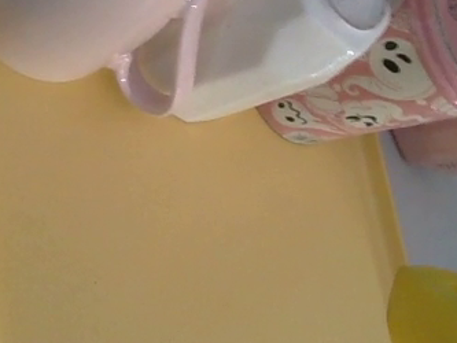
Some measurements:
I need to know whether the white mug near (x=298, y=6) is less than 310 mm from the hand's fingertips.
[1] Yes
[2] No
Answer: 1
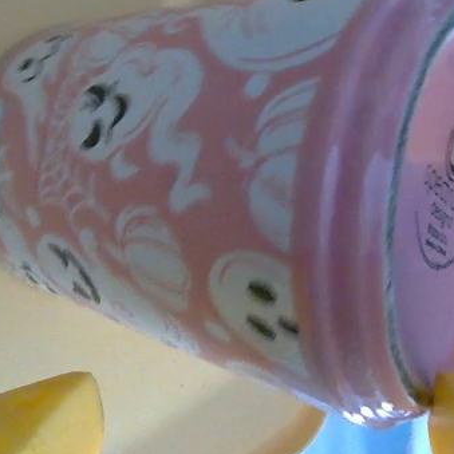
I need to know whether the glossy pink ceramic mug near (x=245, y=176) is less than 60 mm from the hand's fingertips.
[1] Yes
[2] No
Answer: 1
